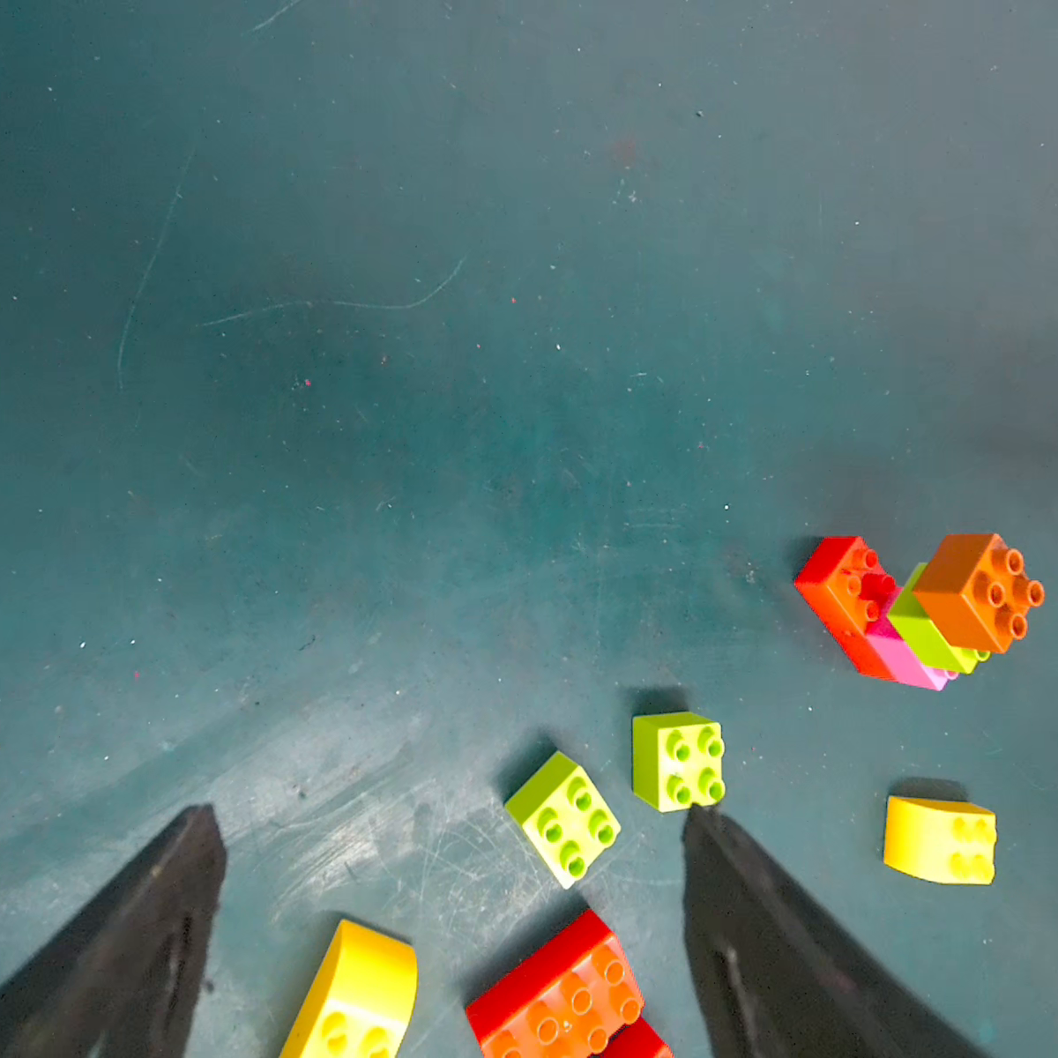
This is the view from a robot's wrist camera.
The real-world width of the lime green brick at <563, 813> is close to 3.2 centimetres.
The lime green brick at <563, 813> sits 23.2 centimetres from the camera.
